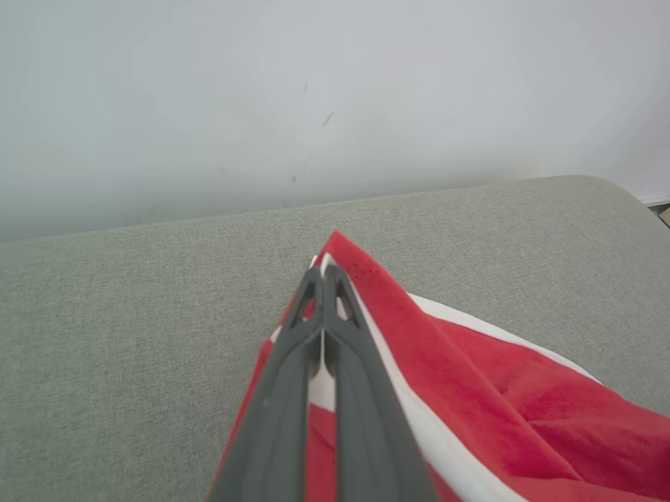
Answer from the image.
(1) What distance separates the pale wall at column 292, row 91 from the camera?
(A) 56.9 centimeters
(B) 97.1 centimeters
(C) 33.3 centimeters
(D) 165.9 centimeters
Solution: (C) 33.3 centimeters
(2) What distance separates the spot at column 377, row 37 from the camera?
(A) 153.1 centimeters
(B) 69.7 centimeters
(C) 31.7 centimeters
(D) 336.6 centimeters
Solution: (C) 31.7 centimeters
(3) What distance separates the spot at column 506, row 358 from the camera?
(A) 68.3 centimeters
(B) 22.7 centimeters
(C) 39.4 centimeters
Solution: (B) 22.7 centimeters
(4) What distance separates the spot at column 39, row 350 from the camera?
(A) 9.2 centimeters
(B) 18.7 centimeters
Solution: (B) 18.7 centimeters
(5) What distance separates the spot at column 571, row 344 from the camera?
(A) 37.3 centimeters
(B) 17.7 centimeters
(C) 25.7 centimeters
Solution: (C) 25.7 centimeters
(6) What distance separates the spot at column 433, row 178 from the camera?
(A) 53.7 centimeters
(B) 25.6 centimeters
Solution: (A) 53.7 centimeters
